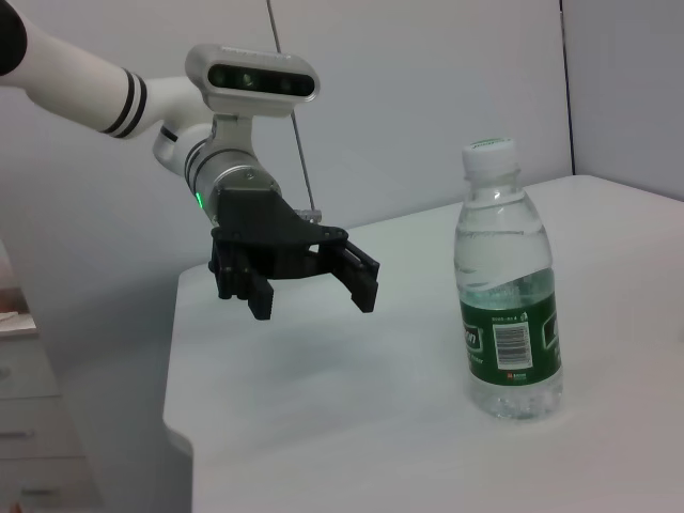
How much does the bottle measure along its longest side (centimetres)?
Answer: 17.6 centimeters.
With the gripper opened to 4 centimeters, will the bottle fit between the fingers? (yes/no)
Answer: No.
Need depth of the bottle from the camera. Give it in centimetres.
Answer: 39.6 centimeters.
